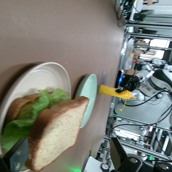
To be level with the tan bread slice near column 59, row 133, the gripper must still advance 55 mm.
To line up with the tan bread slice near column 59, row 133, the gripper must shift left.
